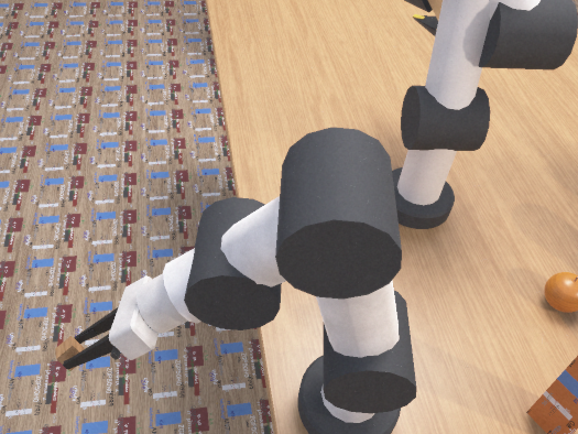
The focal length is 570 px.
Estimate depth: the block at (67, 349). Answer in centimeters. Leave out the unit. 65.1
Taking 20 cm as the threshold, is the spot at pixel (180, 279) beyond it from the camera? yes
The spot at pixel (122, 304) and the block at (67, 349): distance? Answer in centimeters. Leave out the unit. 8.6
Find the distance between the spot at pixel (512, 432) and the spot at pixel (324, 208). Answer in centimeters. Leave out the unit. 49.5
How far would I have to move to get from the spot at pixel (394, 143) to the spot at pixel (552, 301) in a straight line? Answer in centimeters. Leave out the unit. 41.2
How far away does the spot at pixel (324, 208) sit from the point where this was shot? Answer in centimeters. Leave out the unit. 41.4
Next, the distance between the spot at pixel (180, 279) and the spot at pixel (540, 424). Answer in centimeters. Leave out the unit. 50.0
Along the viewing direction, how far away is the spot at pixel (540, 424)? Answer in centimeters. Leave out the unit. 73.8
